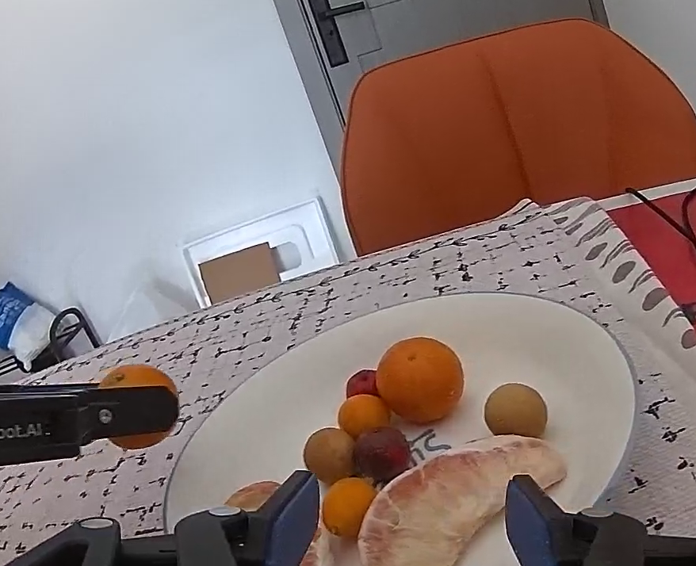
Of the spot at pixel (502, 264) and the spot at pixel (609, 9), which lies nearer to the camera?

spot at pixel (502, 264)

Which sits further from the lens, the spot at pixel (668, 48) or the spot at pixel (510, 17)?

spot at pixel (510, 17)

Compute the depth of the spot at pixel (338, 462) in camera coordinates. Use centimetres.

24.4

Which lies at the greater depth: the spot at pixel (263, 250) or the spot at pixel (457, 555)?

spot at pixel (263, 250)

Distance of the spot at pixel (502, 264) relative to the spot at pixel (338, 462) in centimetres?

21.3

